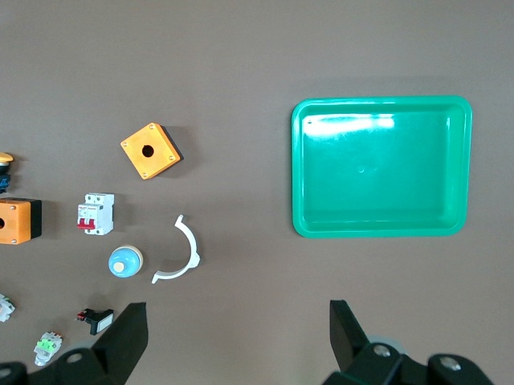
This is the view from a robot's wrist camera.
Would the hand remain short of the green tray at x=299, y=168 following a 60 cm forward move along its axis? no
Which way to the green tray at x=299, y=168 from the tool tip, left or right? right
